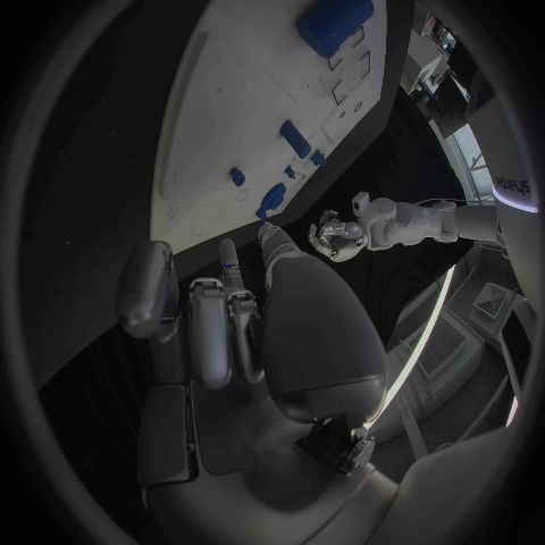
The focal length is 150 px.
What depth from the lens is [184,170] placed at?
104 mm

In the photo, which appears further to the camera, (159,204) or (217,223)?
(217,223)

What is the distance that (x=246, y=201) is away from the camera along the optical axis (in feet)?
0.847

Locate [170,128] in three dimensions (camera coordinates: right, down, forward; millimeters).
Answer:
(-68, -78, 76)

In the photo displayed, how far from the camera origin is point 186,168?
0.104 metres

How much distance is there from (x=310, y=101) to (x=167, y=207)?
19.8cm

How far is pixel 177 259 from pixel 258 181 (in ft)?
0.560

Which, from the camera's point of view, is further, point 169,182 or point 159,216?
point 159,216

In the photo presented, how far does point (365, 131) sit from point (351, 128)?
0.558 feet

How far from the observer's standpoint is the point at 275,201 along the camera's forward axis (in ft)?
1.009

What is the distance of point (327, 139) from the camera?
25.5 centimetres

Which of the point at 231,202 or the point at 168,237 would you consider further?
the point at 231,202

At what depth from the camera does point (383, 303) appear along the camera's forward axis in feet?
3.324

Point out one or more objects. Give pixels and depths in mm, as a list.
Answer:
- board [216,126]: 93 mm

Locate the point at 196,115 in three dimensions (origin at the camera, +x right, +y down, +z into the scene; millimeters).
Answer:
(-49, -83, 75)

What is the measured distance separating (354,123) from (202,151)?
1.152 ft

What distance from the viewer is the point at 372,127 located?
37.9cm

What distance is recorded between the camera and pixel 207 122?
0.085m
